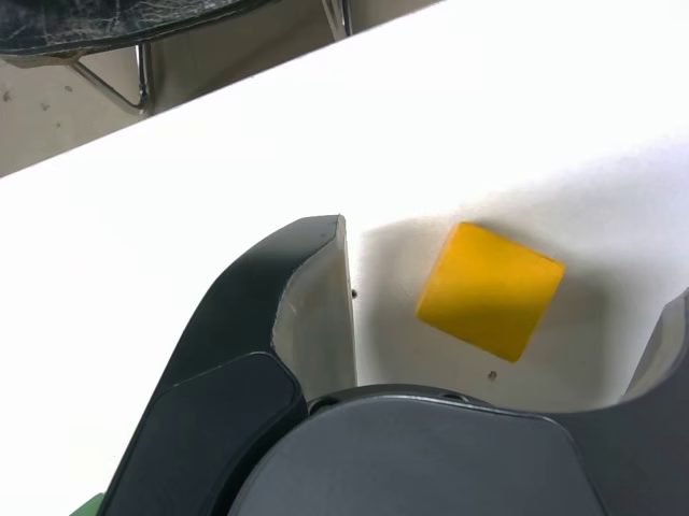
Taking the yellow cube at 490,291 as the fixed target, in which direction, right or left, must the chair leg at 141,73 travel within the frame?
Right.
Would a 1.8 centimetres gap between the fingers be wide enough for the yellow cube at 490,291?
Nope.
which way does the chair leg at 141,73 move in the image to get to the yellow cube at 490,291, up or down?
Down.
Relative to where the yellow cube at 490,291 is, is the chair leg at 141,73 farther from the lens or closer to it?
Farther.
